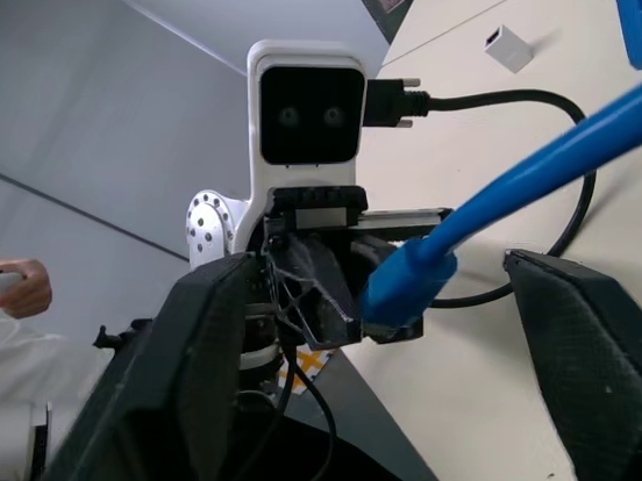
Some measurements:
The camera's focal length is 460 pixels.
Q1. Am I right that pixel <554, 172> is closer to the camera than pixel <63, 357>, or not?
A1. Yes

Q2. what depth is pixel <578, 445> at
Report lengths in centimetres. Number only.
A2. 7.4

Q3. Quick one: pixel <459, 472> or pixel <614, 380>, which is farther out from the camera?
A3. pixel <459, 472>

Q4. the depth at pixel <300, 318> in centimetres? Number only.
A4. 14.7

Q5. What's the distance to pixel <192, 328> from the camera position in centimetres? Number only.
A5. 6.8

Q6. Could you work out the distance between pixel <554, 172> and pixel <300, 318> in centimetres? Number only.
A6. 10.0

